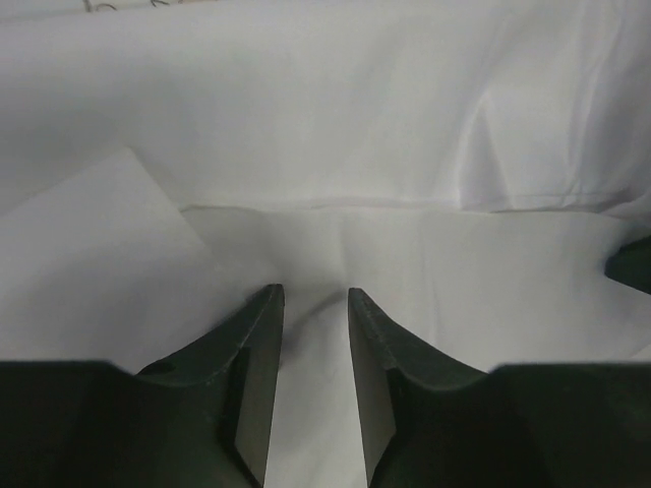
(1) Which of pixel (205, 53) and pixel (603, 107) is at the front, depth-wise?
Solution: pixel (205, 53)
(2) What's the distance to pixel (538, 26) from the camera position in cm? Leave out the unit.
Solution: 15.0
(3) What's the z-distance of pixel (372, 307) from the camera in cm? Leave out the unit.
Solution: 11.9
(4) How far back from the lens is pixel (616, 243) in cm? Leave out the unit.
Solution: 21.1
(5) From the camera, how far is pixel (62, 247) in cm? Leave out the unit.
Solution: 11.8
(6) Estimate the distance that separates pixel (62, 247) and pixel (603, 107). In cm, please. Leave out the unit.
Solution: 21.8
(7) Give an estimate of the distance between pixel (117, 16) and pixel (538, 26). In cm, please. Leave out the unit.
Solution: 14.7
